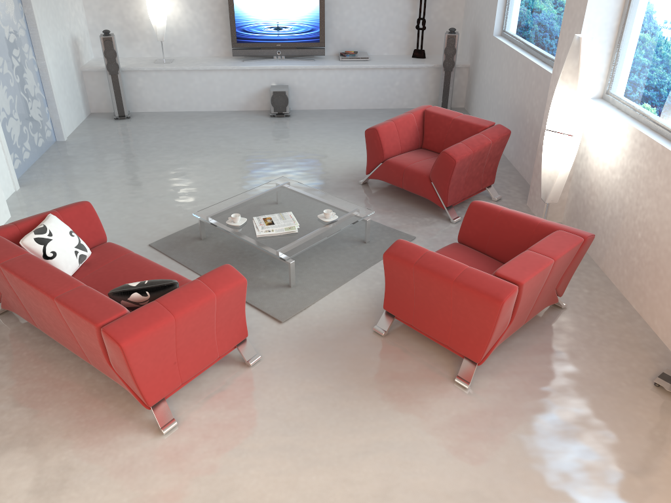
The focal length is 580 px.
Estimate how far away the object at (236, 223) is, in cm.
490.4
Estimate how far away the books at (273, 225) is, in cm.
487.4
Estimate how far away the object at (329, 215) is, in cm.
498.0
